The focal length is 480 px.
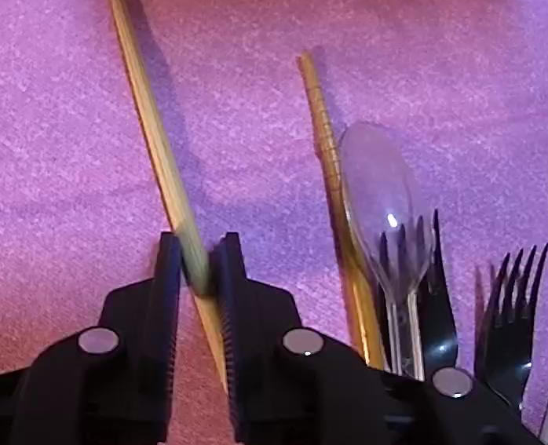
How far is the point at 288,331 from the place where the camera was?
0.087 m

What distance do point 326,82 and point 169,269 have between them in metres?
0.077

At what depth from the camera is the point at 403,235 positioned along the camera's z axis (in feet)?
0.462

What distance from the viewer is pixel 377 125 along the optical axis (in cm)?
14.7

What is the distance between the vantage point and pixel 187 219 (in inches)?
5.07

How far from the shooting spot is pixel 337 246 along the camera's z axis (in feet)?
0.463

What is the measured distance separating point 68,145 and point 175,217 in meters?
0.036

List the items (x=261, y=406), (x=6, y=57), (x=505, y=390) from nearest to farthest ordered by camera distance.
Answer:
(x=261, y=406) → (x=6, y=57) → (x=505, y=390)

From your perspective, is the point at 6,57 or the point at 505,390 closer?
the point at 6,57

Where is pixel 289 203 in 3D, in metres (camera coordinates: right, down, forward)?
(0.004, -0.005, 0.138)

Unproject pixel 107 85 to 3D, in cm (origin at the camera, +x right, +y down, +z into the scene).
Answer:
(-4.8, -3.9, 12.8)

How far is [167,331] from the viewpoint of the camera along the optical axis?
0.285ft

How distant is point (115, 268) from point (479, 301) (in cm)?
11.6

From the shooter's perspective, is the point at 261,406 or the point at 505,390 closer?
the point at 261,406

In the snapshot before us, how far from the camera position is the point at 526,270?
0.516 feet

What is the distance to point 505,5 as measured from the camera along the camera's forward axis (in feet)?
0.553

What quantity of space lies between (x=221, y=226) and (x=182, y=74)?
4.6 centimetres

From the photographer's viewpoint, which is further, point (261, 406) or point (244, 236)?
point (244, 236)

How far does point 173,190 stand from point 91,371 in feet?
0.214

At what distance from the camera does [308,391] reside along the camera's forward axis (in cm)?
7.8

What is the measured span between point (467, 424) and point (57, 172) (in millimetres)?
115

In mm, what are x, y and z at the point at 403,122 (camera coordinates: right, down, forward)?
(43, -31, 150)

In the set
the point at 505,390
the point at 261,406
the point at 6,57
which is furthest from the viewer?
the point at 505,390
